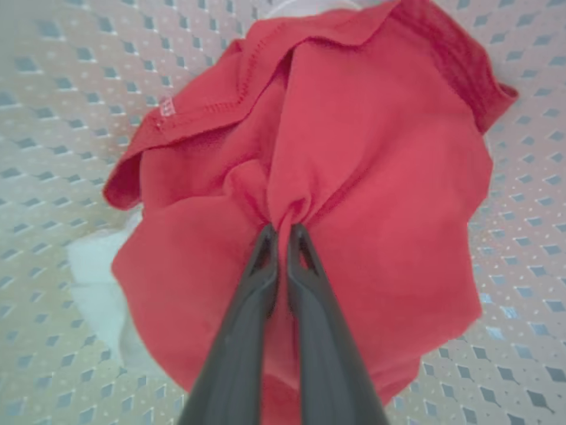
Can you tell how far the spot at pixel (52, 154) is from the camera in centimetres? Answer in JSON. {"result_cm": 12.4}
Find the depth of the spot at pixel (95, 255). [centimetres] Answer in JSON. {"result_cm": 17.6}
How big is the depth gap between the spot at pixel (543, 272) and the spot at pixel (50, 78) in centimetres? Answer in JSON. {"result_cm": 2.7}
Give me the range from the camera to the spot at pixel (504, 128). [centimetres] Answer in JSON. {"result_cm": 14.6}
Using depth, how far is the spot at pixel (102, 378) from the spot at pixel (95, 255) in centimetres? Answer in JSON. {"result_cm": 8.0}
distance from camera to the spot at pixel (102, 346) in centimetres? Answer in JSON. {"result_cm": 18.4}
